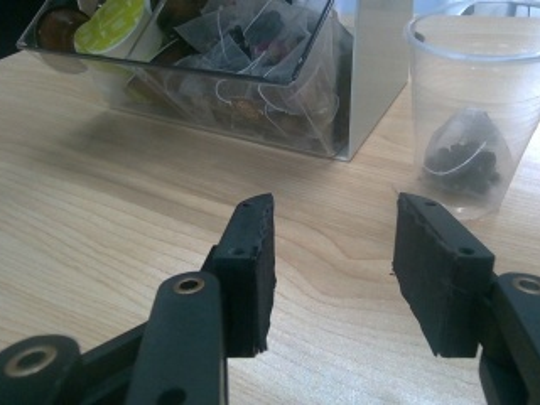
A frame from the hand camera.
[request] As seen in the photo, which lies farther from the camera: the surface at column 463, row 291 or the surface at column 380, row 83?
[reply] The farther one is the surface at column 380, row 83.
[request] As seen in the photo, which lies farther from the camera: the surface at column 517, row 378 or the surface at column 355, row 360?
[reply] The farther one is the surface at column 355, row 360.
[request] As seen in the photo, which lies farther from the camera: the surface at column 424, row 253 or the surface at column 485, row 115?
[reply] The farther one is the surface at column 485, row 115.
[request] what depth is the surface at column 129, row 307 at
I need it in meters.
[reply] Estimated at 0.194m.
